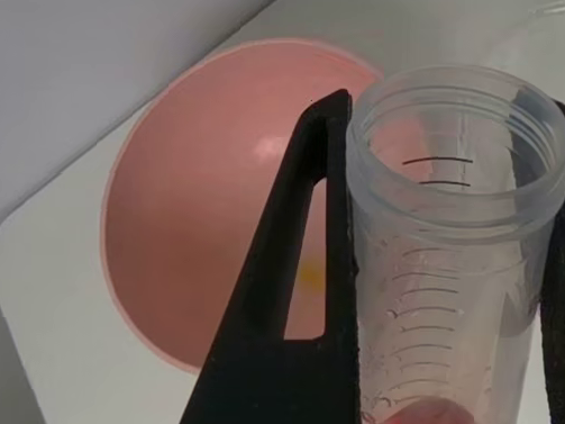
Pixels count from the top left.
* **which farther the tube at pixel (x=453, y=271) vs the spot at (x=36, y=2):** spot at (x=36, y=2)
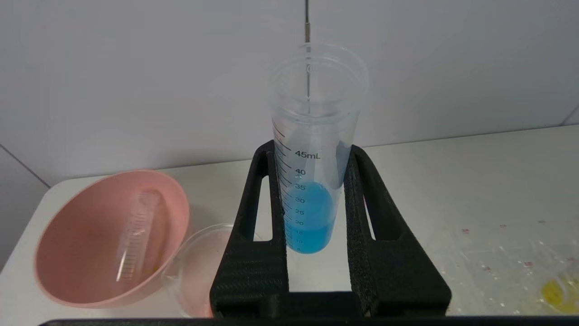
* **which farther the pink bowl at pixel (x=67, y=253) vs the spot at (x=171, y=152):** spot at (x=171, y=152)
